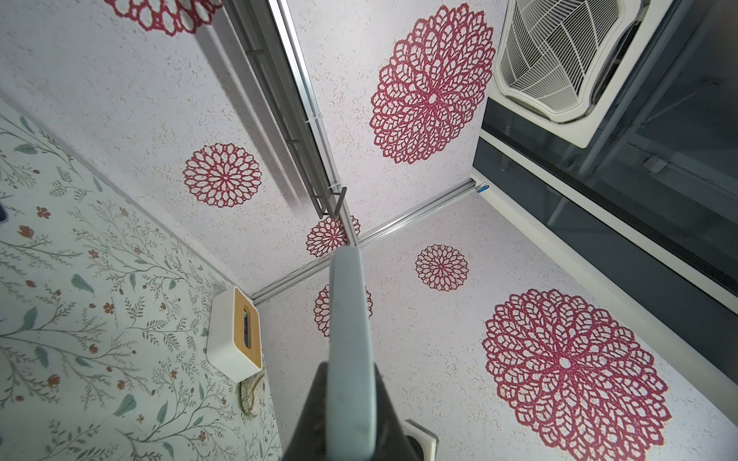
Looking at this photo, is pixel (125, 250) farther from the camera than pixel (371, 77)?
No
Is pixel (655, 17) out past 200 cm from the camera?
No
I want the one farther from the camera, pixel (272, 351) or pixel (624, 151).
Pixel (624, 151)
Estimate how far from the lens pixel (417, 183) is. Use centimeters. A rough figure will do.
92 cm
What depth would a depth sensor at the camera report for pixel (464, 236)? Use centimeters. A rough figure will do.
93 cm
